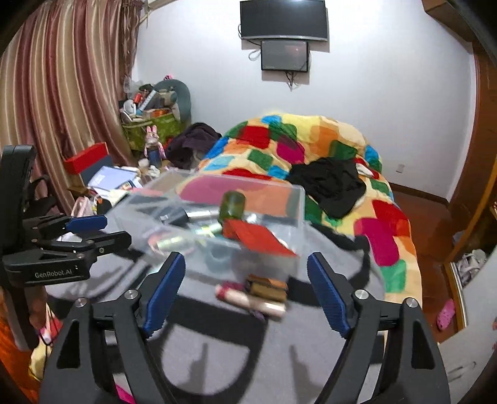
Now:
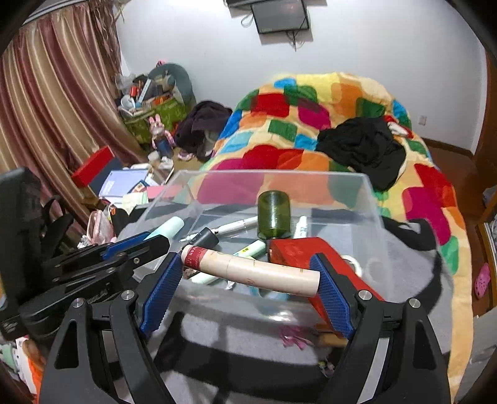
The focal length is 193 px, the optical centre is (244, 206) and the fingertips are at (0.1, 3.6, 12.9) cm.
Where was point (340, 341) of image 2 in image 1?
[266, 291]
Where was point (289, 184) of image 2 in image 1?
[250, 198]
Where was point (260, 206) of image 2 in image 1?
[223, 202]
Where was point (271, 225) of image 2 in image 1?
[228, 213]
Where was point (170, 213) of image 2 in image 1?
[152, 202]
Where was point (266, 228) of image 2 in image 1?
[224, 215]
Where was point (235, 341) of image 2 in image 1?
[188, 286]
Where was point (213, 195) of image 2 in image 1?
[190, 195]
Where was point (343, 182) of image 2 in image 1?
[286, 192]
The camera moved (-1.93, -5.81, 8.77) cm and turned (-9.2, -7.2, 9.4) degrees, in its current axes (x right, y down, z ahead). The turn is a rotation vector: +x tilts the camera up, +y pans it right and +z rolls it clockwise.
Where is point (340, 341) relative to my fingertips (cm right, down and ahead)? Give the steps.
Same point in image 1: (266, 291)
Lens distortion: too large to triangulate
Depth ≈ 11.7 cm
Right of the camera ≈ 8.1 cm
Down from the camera ≈ 11.4 cm
From the fingertips = (right, down, depth) - fingertips = (8.1, 11.4, 11.7) - (0.1, 3.6, 12.9) = (8.0, 7.8, -1.2) cm
Between the fingers? no
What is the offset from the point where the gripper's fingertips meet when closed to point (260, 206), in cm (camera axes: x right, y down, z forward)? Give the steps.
Same point in image 1: (223, 202)
Lens distortion: small
With the camera's turn undone = (223, 202) rotated by (9.2, 7.2, -9.4) degrees = (244, 172)
Disparity in y = 172 - 206 = -34 px
Pixels from centre = 172 - 206 = -34 px
Depth = (focal length × move down - pixels from centre × move ahead) / disparity = (193 × (-5.81) - (-34) × 8.77) / (-34) = (-1121.33 - (-298.18)) / (-34) = -823.15 / (-34) = 24.2 cm
Right of the camera = (x - centre x) × depth / focal length = (260 - 244) × 24.2 / 193 = 2.0 cm
Down from the camera = (y - centre y) × depth / focal length = (206 - 206) × 24.2 / 193 = 0.0 cm
From the fingertips = (right, down, depth) - fingertips = (2.0, 0.0, 24.2) - (0.1, 3.6, 12.9) = (1.9, -3.6, 11.3) cm
Between the fingers? no
